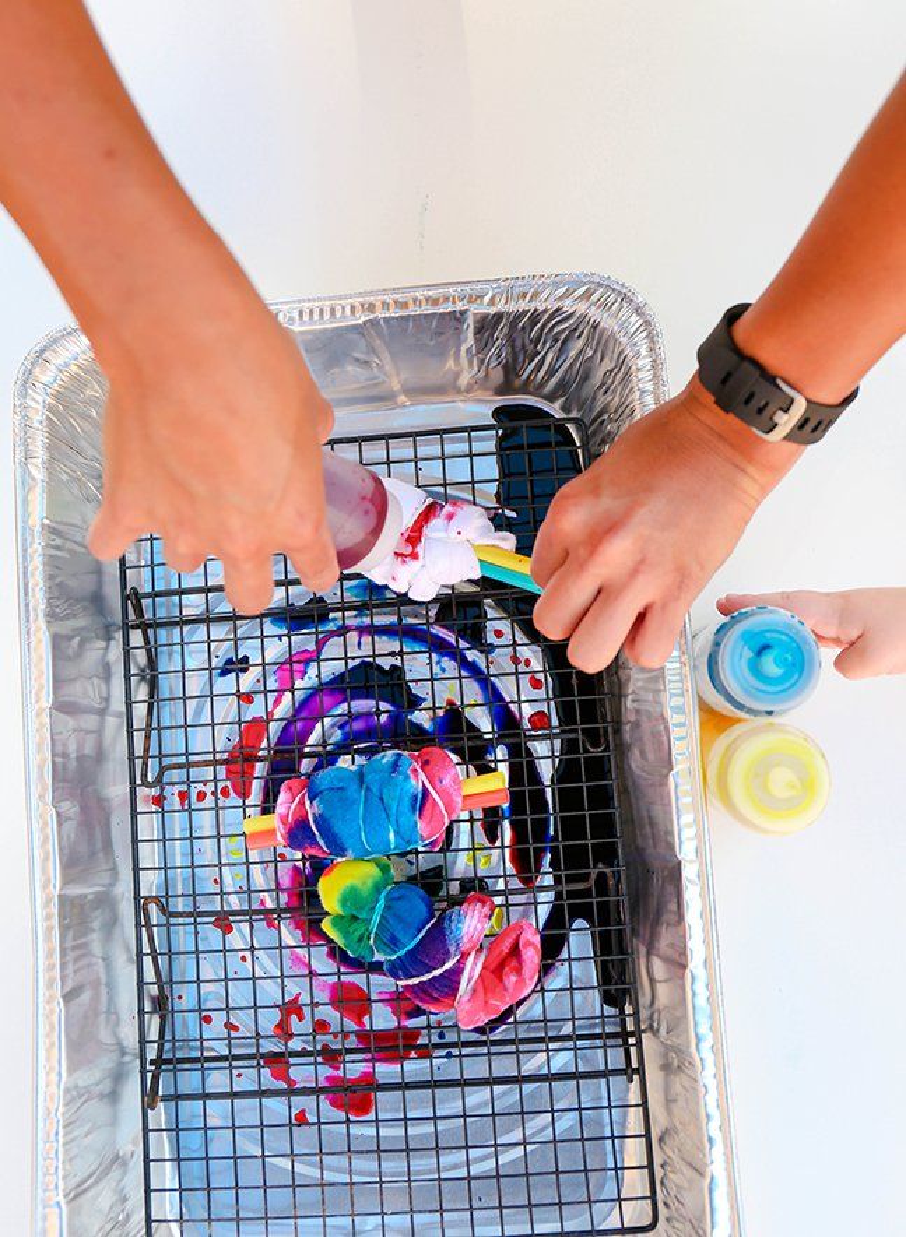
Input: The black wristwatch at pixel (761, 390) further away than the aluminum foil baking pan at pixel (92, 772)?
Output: no
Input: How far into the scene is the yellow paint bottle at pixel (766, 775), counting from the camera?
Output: 736 millimetres
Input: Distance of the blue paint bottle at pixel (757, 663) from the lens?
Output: 716 millimetres
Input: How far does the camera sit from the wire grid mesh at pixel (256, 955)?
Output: 753 millimetres
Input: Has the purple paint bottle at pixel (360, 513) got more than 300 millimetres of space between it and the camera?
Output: yes
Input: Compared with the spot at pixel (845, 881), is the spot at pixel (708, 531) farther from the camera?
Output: no
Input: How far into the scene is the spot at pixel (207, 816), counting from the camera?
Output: 759 millimetres
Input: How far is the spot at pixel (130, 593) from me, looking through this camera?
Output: 744 millimetres
